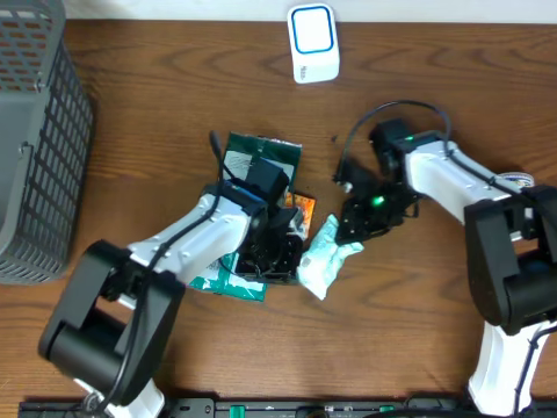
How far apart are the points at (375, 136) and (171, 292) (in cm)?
47.8
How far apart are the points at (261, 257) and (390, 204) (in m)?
0.21
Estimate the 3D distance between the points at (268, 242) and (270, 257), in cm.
2.6
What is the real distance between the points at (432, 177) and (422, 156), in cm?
3.3
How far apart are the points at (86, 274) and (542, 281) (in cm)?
42.6
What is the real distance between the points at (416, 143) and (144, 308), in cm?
42.5
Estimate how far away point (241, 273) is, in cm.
80.7
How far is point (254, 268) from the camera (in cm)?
80.0
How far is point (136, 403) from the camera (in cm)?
59.4
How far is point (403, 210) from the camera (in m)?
0.82
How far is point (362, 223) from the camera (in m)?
0.82
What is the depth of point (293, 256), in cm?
77.9
